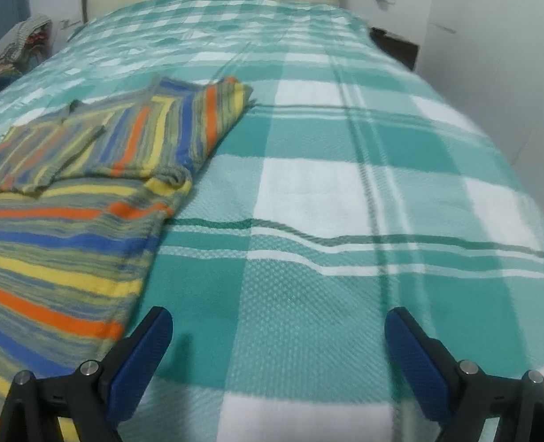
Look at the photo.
<question>From this vantage point, how far off is the point at (81,73)?</question>
<answer>Approximately 519 mm.</answer>
<question>Roughly how far is the point at (290,115) from the point at (334,155) in the actual scene?</question>
<answer>Approximately 76 mm.</answer>
<question>So how far away from us is the point at (301,254) in this picture?</question>
<answer>Approximately 149 mm.</answer>
<question>Tell me if the point at (290,115) is beyond 200 mm from the camera. Write 1 for yes and 0 for no.</question>
<answer>1</answer>
<question>how far between the point at (81,73) and the point at (273,6)</question>
<answer>Approximately 987 mm.</answer>
<question>Out of the point at (364,6) and the point at (154,397), which is closer in?</question>
<answer>The point at (154,397).</answer>
<question>What distance separates the point at (334,155) from the camera?</question>
<answer>Approximately 211 mm.</answer>
